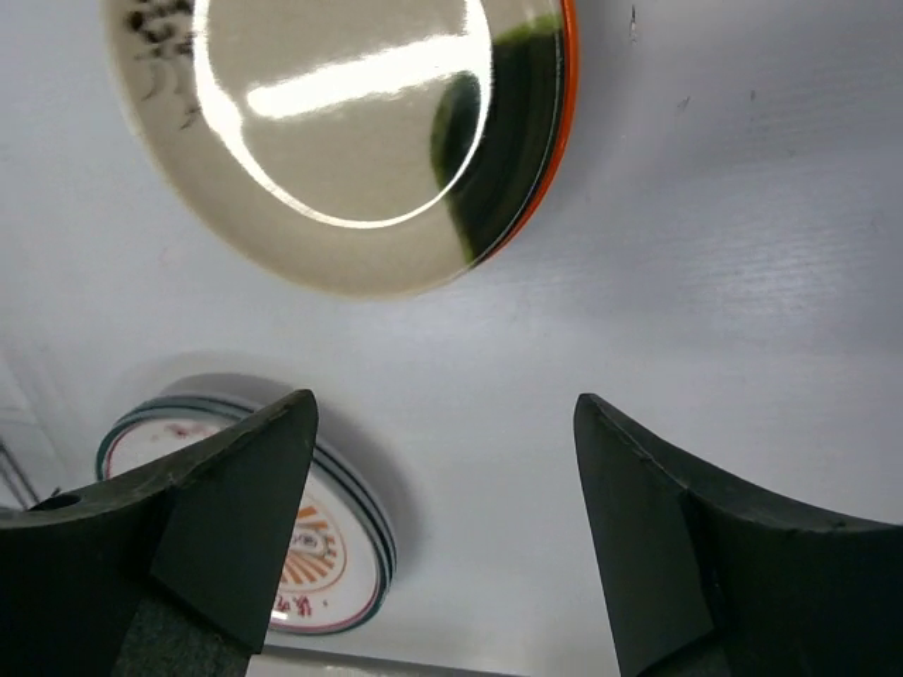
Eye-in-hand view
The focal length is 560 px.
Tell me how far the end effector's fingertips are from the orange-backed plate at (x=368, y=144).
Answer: About 10.9 cm
